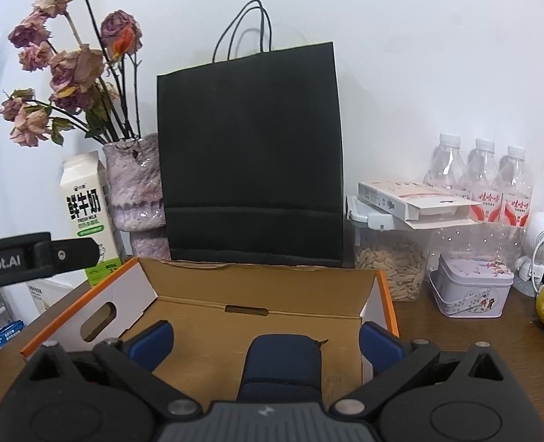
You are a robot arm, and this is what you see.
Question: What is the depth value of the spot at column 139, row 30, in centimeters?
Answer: 25.9 cm

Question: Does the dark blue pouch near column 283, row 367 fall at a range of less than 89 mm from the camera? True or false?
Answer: False

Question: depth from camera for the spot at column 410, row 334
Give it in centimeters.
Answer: 28.4 cm

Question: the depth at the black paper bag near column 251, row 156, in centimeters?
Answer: 34.2 cm

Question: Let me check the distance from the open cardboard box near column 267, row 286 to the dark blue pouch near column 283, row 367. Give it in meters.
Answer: 0.124 m

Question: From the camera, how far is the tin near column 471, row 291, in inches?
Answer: 11.1 in

